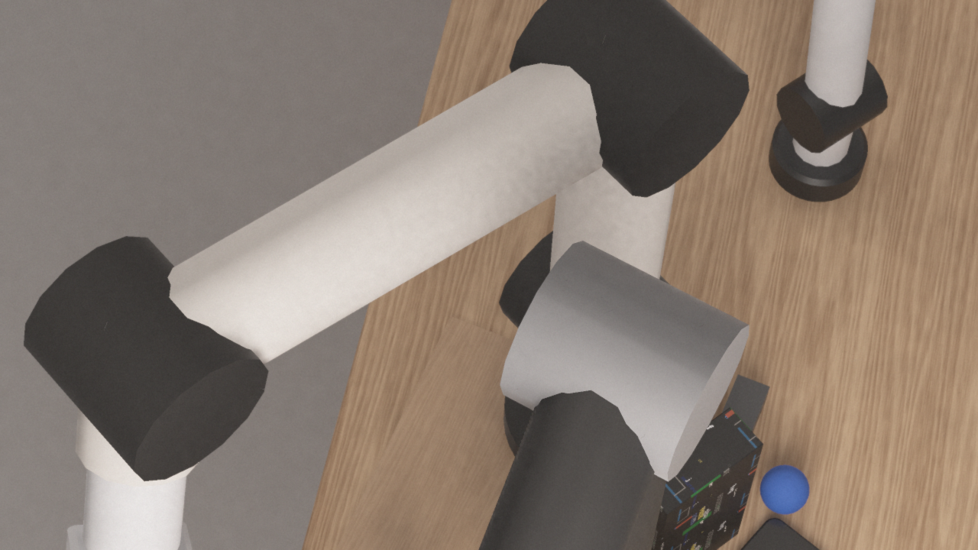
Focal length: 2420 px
How far back from the lens is point (793, 482)? No need to be exact. Write numbers in words. six feet
How far does point (805, 151) lie from the point of view of this shot? No need to be exact. Write numbers in words. seven feet
What is the depth value of the box seen at (710, 488)? No need to be exact. Write numbers in words. six feet
The ball seen at (785, 490) or point (508, 105): which one is nearer the camera? point (508, 105)
Less than 4 feet between the lens and point (939, 133)? True or false? false
